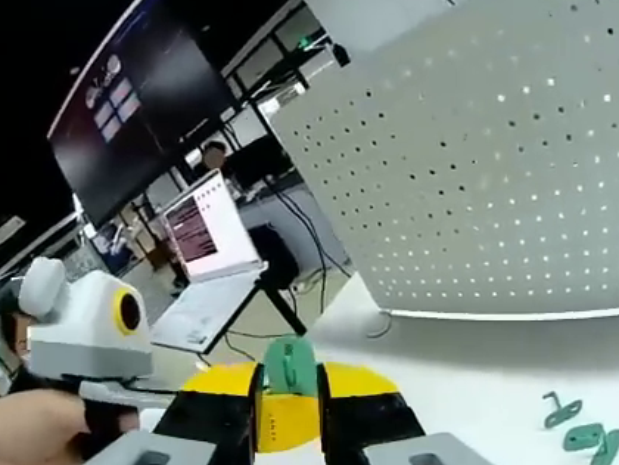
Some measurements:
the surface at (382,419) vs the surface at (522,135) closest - The surface at (382,419).
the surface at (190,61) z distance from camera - 47 cm.
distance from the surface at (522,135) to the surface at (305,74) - 400 cm.
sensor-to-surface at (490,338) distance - 35 cm.
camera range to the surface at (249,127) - 467 cm.
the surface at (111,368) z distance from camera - 13 cm.
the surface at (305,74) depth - 370 cm.
